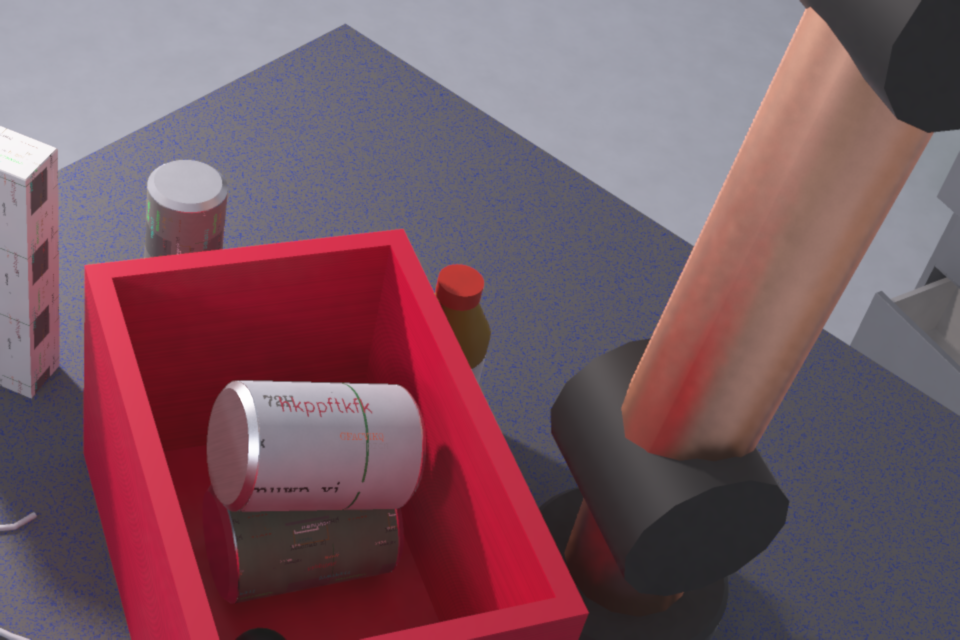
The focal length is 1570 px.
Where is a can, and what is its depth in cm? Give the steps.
Position in the image: (315, 446)
Edges: (207, 446), (425, 446)
Size in the image = 425 − 207 = 218 px
Real size ≈ 12.6 cm
Depth = focal length × real size / size in the image = 1570 × 12.6 / 218 = 90.7 cm
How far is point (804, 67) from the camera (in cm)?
73.7
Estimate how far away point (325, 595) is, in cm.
99.3
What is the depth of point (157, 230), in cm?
105.3
